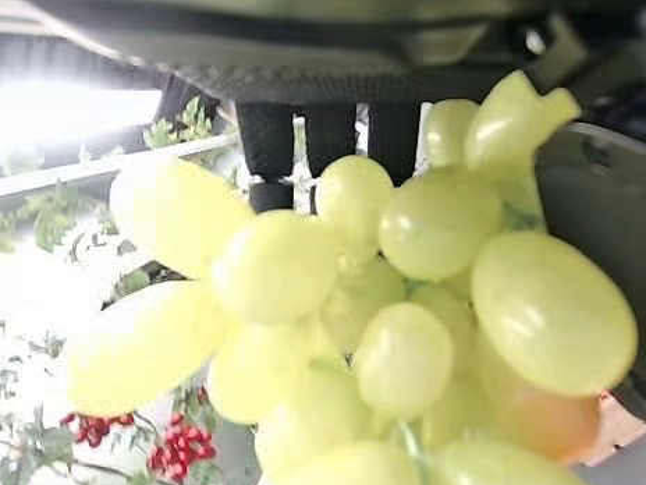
Q1. The spot at column 237, row 13 is less than 3.9in from camera, true?
[a] No [b] Yes
A1. [b] Yes

Q2. whats closer to the camera the spot at column 326, row 484 or the spot at column 372, row 280
[a] the spot at column 326, row 484 [b] the spot at column 372, row 280
A2. [a] the spot at column 326, row 484

Q3. Calculate the distance from the spot at column 492, row 232 to the spot at column 496, row 84.
[a] 0.3in [b] 0.5in [c] 1.0in [d] 1.8in
A3. [c] 1.0in

Q4. Is the separation between the spot at column 496, row 84 and the camera under 5in?
[a] No [b] Yes
A4. [b] Yes

Q5. Distance between the spot at column 316, row 280 and the spot at column 237, row 13 please
[a] 17.8in [b] 8.5in [c] 1.9in [d] 4.0in
A5. [c] 1.9in

Q6. Tell me if the spot at column 518, row 434 is nearer to the camera than 1.2in.
[a] No [b] Yes
A6. [a] No

Q7. Camera distance of the spot at column 316, row 280?
[a] 3.3in [b] 6.4in [c] 1.7in
A7. [a] 3.3in

Q8. Depth estimate for the spot at column 492, row 232, please.
[a] 1.7in [b] 2.9in [c] 1.0in [d] 5.0in
A8. [b] 2.9in

